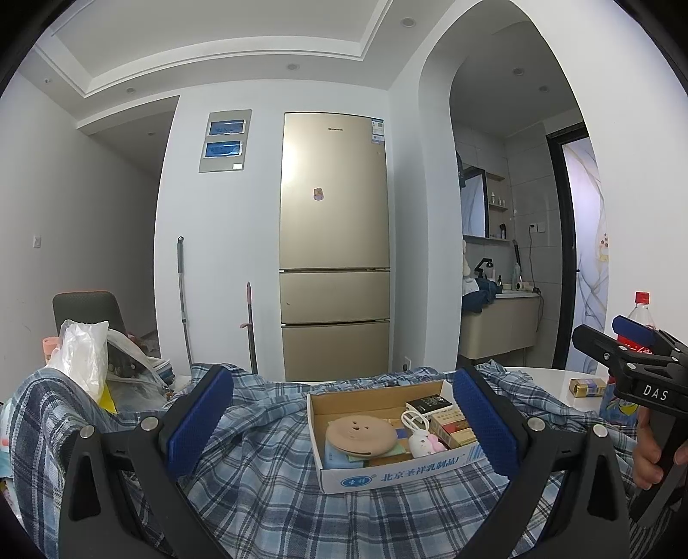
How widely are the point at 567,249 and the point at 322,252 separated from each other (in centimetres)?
185.7

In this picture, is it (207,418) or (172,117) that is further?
(172,117)

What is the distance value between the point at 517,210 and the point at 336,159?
1.81 meters

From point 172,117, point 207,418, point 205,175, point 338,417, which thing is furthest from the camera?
point 172,117

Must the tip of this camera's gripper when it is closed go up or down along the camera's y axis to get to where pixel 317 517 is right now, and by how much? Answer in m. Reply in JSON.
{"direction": "down", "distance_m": 0.186}

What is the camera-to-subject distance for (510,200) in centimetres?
198.5

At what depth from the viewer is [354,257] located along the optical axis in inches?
48.56

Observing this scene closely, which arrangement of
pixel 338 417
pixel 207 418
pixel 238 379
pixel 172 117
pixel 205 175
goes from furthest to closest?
pixel 172 117 → pixel 205 175 → pixel 238 379 → pixel 338 417 → pixel 207 418

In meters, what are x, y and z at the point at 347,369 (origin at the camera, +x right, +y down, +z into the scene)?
(0.015, 0.388, 1.265)

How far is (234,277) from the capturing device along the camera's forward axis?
1605 millimetres

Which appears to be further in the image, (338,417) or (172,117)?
(172,117)

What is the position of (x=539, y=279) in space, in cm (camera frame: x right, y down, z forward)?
(164.0, -9.2, 177.3)

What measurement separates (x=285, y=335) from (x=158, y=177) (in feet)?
11.88

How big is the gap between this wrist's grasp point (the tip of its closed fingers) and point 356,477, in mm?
177

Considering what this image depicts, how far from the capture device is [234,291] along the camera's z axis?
1.61m

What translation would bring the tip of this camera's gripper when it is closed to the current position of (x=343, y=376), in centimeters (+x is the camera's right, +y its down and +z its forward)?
(-0.1, 39.0, 113.3)

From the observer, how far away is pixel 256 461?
0.847 ft

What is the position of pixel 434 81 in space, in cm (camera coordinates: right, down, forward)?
(58.1, -134.8, 123.7)

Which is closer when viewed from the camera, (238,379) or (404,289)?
(238,379)

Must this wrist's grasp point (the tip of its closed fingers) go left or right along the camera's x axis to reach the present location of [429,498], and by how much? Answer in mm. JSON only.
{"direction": "right", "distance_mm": 91}

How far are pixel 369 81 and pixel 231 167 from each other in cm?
127.6

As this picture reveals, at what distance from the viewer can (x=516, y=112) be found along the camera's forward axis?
1485mm

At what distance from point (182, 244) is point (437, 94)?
1967 mm

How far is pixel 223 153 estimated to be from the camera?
151.3 centimetres

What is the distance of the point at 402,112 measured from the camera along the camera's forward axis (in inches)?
60.72

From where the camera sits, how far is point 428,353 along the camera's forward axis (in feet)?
4.75

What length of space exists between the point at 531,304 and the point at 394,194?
1.28 m
